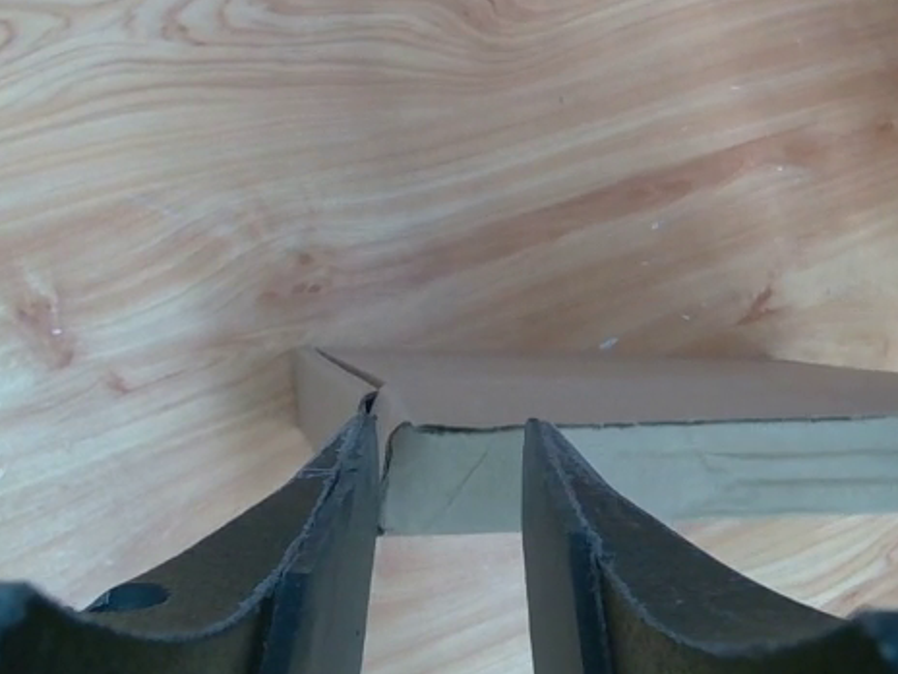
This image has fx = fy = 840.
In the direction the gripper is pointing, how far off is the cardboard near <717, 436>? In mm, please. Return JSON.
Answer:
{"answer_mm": 20}
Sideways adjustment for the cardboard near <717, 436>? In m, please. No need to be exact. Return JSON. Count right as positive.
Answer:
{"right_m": 0.06}
